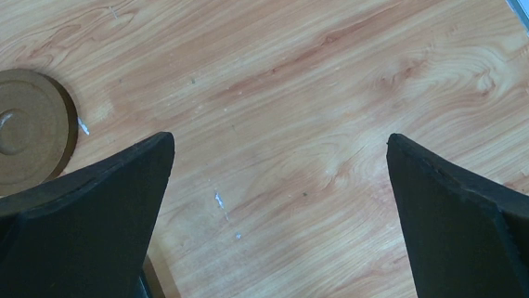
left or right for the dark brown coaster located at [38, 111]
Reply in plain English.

To center on the dark brown coaster located at [38, 111], the arm must translate left.

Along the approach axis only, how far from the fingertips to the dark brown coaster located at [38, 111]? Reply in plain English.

The forward distance from the fingertips along the tool axis to the dark brown coaster located at [38, 111] is 11.1 cm.

